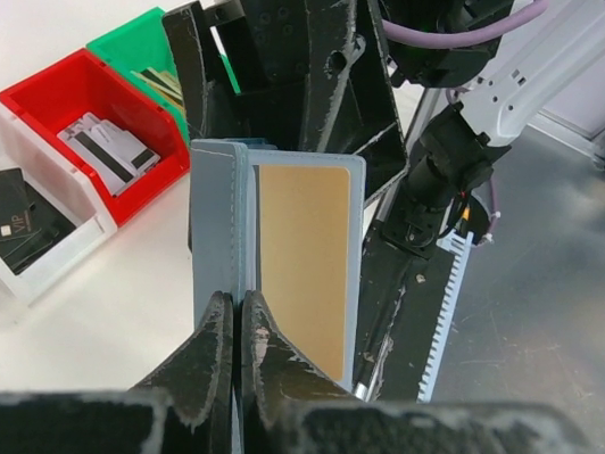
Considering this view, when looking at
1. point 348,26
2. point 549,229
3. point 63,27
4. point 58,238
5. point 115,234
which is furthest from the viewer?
point 549,229

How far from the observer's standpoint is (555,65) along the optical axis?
49.2cm

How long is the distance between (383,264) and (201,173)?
49.0cm

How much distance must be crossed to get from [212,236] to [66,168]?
0.380 meters

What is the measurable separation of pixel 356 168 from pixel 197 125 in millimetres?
102

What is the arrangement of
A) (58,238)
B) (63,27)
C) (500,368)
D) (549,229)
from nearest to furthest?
(58,238), (500,368), (63,27), (549,229)

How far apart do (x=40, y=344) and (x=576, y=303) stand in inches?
25.66

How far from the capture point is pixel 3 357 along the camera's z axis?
16.63 inches

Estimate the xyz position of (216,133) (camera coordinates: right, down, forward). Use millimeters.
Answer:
(-41, -44, 228)

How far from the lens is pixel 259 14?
0.723 ft

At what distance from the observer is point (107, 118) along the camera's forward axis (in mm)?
578

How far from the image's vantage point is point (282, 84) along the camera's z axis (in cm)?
23.2

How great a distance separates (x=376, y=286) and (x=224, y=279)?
47.0 cm

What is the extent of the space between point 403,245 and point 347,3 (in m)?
0.465

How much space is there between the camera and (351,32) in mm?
187

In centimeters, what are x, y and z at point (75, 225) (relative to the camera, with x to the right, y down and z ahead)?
(-24.3, -0.1, 50.1)

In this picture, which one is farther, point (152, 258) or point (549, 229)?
point (549, 229)

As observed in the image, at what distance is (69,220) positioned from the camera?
50.1cm

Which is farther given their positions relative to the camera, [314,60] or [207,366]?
[314,60]

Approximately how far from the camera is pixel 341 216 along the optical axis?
155 millimetres

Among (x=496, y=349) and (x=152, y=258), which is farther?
(x=496, y=349)

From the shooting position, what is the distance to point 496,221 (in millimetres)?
713

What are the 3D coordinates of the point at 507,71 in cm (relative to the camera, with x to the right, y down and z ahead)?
(20.4, -15.7, 52.2)
